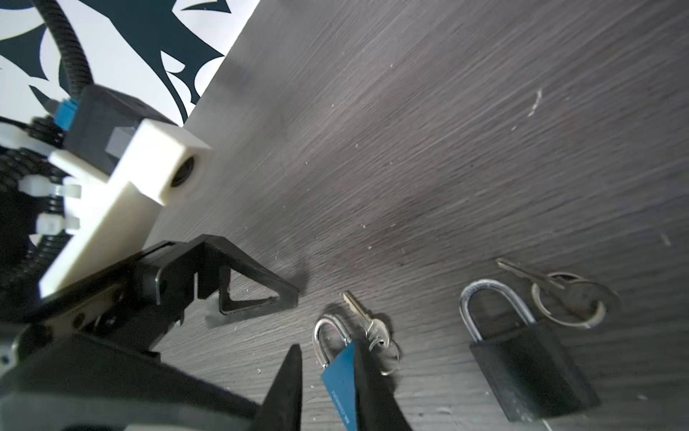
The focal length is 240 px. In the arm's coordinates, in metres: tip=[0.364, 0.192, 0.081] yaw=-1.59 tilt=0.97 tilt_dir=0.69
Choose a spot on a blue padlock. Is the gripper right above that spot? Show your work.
Blue padlock: at (338, 374)
Going straight down, the gripper lands at: (404, 328)
Gap right in the image ≈ -0.038 m
Gap up in the image ≈ -0.029 m
Image right, in the arm's axes = (cos(yaw), sin(yaw)) = (cos(-1.59), sin(-1.59)) = (-0.019, -1.000)
Image up, in the arm's axes = (-sin(yaw), cos(yaw)) = (1.000, -0.019)
Move = gap right × image right + gap up × image up = -0.038 × (-0.019, -1.000) + (-0.029) × (1.000, -0.019) = (-0.028, 0.039) m
Target = tip + move = (0.364, 0.192) + (-0.028, 0.039) = (0.336, 0.231) m
Length of the move = √((-0.028)² + 0.039²) = 0.048 m
Lined up (within 0.02 m)? 0.048 ≥ 0.02, so no
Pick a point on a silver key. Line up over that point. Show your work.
Silver key: at (376, 329)
Going straight down, the gripper lands at: (404, 328)
Gap right in the image ≈ -0.019 m
Gap up in the image ≈ -0.003 m
Image right, in the arm's axes = (cos(yaw), sin(yaw)) = (cos(-1.59), sin(-1.59)) = (-0.019, -1.000)
Image up, in the arm's axes = (-sin(yaw), cos(yaw)) = (1.000, -0.019)
Move = gap right × image right + gap up × image up = -0.019 × (-0.019, -1.000) + (-0.003) × (1.000, -0.019) = (-0.003, 0.019) m
Target = tip + move = (0.364, 0.192) + (-0.003, 0.019) = (0.361, 0.211) m
Length of the move = √((-0.003)² + 0.019²) = 0.019 m
Lined up already (within 0.02 m)? 0.019 < 0.02, so yes
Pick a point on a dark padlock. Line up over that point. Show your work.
Dark padlock: at (539, 385)
Going straight down, the gripper lands at: (404, 328)
Gap right in the image ≈ 0.059 m
Gap up in the image ≈ -0.011 m
Image right, in the arm's axes = (cos(yaw), sin(yaw)) = (cos(-1.59), sin(-1.59)) = (-0.019, -1.000)
Image up, in the arm's axes = (-sin(yaw), cos(yaw)) = (1.000, -0.019)
Move = gap right × image right + gap up × image up = 0.059 × (-0.019, -1.000) + (-0.011) × (1.000, -0.019) = (-0.012, -0.059) m
Target = tip + move = (0.364, 0.192) + (-0.012, -0.059) = (0.352, 0.133) m
Length of the move = √((-0.012)² + (-0.059)²) = 0.060 m
Lined up already (within 0.02 m)? 0.060 ≥ 0.02, so no
